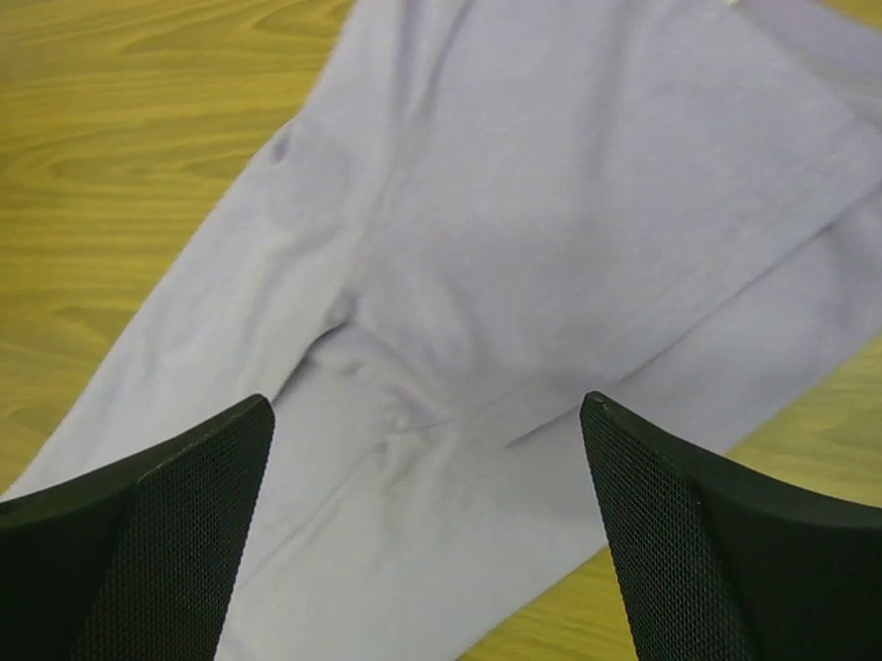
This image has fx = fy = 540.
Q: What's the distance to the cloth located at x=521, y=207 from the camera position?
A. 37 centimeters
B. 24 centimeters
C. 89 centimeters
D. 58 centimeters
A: B
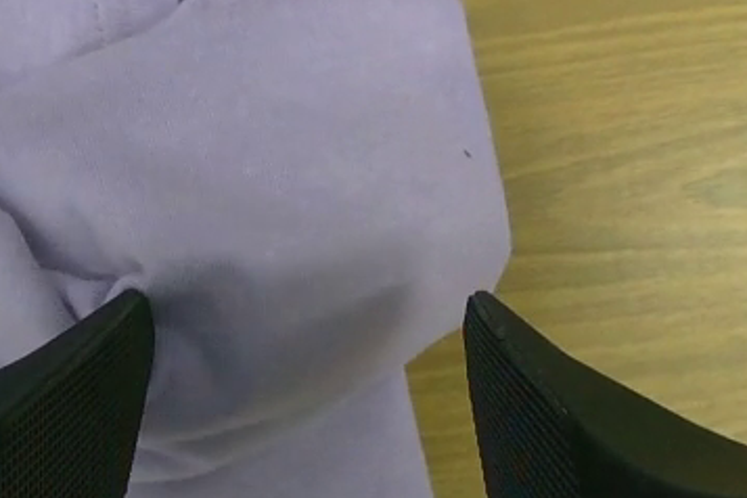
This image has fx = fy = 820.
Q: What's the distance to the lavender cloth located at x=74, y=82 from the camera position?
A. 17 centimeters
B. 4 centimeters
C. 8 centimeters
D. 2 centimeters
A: A
